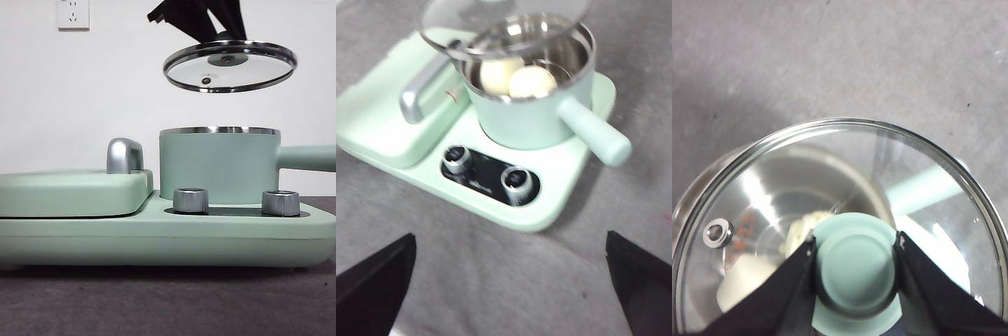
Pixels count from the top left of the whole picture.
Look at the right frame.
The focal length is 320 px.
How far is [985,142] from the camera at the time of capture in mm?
407

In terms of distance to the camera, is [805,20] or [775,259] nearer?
[775,259]

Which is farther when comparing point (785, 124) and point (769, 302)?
point (785, 124)

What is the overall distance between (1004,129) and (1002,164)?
50 millimetres

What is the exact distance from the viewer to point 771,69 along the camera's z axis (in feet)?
1.353

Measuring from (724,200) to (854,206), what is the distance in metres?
0.070

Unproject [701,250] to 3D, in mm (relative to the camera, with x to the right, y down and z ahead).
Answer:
(-63, 38, 149)

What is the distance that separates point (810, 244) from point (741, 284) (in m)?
0.070

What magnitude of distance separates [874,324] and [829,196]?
0.080m

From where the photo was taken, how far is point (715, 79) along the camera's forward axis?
40.1 centimetres

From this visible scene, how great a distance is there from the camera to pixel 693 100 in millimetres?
391

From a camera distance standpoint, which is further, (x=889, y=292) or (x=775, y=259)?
(x=775, y=259)

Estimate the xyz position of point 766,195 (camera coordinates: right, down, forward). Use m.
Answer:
(-0.037, 0.014, 0.164)

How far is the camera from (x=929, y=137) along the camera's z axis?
40.3 centimetres

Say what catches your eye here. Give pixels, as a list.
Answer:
- glass (767, 203)

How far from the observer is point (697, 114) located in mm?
386

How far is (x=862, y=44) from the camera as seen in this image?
1.430 feet

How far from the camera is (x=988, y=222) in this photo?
154mm
